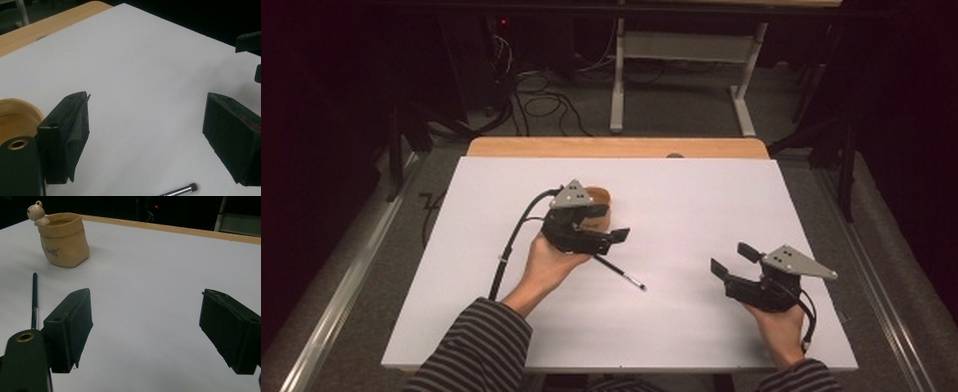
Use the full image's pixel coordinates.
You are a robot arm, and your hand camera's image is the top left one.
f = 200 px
Is the separation between the spot at <141, 20> and the camera under 42 inches? (yes/no)
Answer: yes
What depth would a depth sensor at the camera report for the spot at <6, 67> in inches? Tell me briefly.
Answer: About 12.1 inches.
how far apart the spot at <202, 150> and the spot at <97, 68>
In inches, please. Tell me briefly.
Answer: Around 8.2 inches, point to point.
Of the spot at <202, 150> and the spot at <97, 68>, is the latter farther from the camera? (yes/no)
Answer: yes
How far does the spot at <39, 68> lie from the point of view of this shot in inches? Tell me briefly.
Answer: Depth: 12.4 inches.
Give the depth of the spot at <111, 63> relative to the camera. In inches, please. Tell me briefly.
Answer: Somewhere near 13.7 inches.
Measure the straight-line distance from the spot at <111, 63> to the spot at <6, 67>. In inches, please. Tell me briefly.
Answer: Around 6.7 inches, point to point.
How far away does the spot at <163, 87> sit from the point where this was shot in inches? Tell me briefly.
Answer: I'd estimate 12.6 inches.
